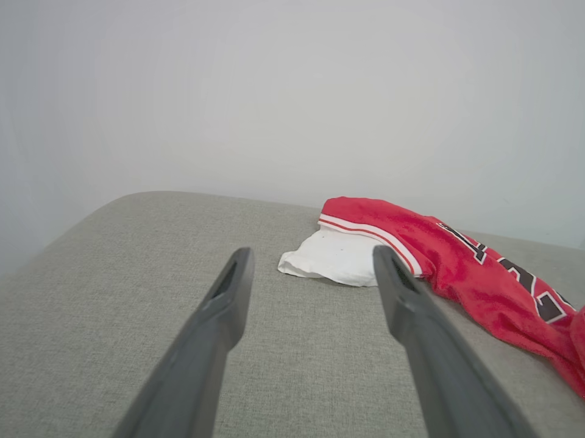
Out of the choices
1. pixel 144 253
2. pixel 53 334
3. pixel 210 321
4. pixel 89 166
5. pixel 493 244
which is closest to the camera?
pixel 210 321

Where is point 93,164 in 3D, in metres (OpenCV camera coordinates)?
(-0.415, -0.114, 0.648)

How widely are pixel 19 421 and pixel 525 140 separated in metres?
0.807

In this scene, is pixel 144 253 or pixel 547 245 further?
pixel 547 245

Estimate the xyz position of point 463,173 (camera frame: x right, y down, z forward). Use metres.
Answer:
(0.361, -0.095, 0.605)

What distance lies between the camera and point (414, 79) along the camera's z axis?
0.526m

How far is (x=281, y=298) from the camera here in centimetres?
30.4

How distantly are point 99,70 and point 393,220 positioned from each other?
58.5 centimetres

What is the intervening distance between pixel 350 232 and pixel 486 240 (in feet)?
0.837

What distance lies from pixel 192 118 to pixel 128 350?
1.477ft

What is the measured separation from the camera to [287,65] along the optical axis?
0.526m

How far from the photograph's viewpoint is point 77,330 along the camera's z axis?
0.875ft

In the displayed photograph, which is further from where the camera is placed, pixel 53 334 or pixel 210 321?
pixel 53 334

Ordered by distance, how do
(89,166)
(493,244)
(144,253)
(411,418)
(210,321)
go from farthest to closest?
(89,166) > (493,244) > (144,253) > (411,418) > (210,321)

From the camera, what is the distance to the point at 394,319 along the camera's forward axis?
81mm

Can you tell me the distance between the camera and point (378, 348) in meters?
0.261

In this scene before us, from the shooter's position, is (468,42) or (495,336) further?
(468,42)

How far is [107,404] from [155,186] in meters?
0.514

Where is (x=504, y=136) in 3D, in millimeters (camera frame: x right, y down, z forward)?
(428, -167, 565)

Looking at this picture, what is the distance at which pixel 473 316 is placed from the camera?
286 millimetres

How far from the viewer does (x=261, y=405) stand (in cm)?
21.9

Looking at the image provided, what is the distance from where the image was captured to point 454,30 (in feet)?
1.591

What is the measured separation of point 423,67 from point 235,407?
0.575m
